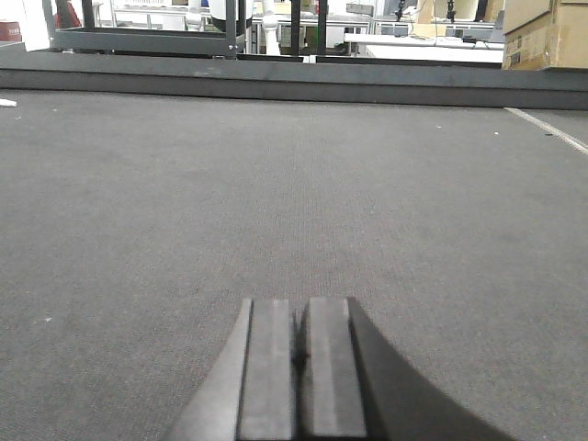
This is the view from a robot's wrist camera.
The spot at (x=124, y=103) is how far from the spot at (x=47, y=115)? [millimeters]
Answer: 147 mm.
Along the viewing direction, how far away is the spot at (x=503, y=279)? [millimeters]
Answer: 382 mm.
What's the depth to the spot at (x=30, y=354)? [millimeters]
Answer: 291 mm.
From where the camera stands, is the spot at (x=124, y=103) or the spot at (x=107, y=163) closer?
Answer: The spot at (x=107, y=163).
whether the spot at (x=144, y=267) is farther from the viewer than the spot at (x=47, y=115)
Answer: No.
